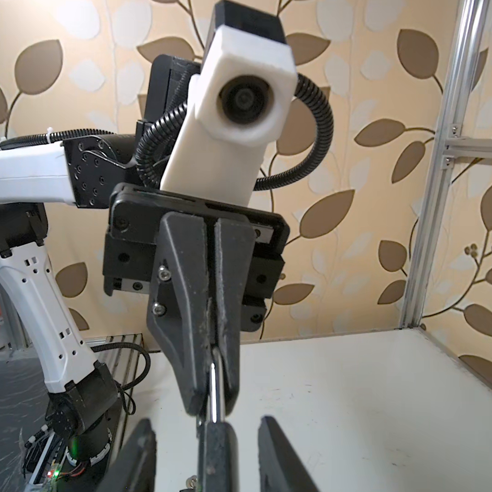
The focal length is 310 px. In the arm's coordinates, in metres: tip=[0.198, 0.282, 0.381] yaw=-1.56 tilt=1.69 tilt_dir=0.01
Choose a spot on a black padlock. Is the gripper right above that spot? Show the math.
Black padlock: pixel (216, 477)
Where the gripper would land: (204, 434)
Gap right in the picture ≈ 0.004 m
Gap up in the picture ≈ -0.013 m
Picture right, in the arm's axes = (cos(yaw), sin(yaw)) = (cos(-1.56), sin(-1.56)) = (0.011, -1.000)
Picture up, in the arm's axes = (-sin(yaw), cos(yaw)) = (1.000, 0.011)
Move = gap right · picture right + gap up · picture up = 0.004 · (0.011, -1.000) + (-0.013) · (1.000, 0.011) = (-0.013, -0.004) m
Target = tip + move = (0.198, 0.282) + (-0.013, -0.004) = (0.185, 0.278) m
Length of the move = √((-0.013)² + (-0.004)²) = 0.014 m
Lined up (within 0.02 m)? 0.014 < 0.02, so yes
